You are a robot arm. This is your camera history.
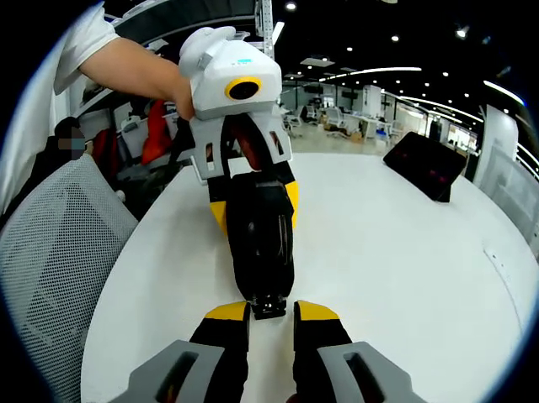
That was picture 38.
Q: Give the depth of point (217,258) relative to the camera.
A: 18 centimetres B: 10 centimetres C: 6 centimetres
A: A
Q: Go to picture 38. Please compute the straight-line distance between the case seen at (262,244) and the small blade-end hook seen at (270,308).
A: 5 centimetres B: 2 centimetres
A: A
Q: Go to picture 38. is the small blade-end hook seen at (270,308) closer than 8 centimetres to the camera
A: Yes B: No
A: B
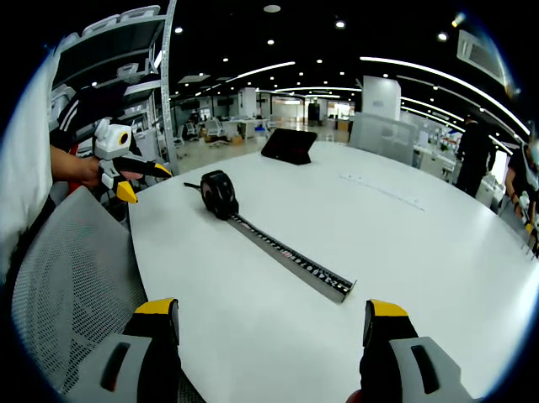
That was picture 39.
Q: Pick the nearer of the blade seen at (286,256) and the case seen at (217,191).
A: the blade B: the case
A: A
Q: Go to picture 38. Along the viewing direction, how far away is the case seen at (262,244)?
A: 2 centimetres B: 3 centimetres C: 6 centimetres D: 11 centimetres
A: D
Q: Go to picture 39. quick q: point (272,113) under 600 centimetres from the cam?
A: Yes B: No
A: A
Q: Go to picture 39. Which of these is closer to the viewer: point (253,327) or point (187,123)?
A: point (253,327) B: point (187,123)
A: A
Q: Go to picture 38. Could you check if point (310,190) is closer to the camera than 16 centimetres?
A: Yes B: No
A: B
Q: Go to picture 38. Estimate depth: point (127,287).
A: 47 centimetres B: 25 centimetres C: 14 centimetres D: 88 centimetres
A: C
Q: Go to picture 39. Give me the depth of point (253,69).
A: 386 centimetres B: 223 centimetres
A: A
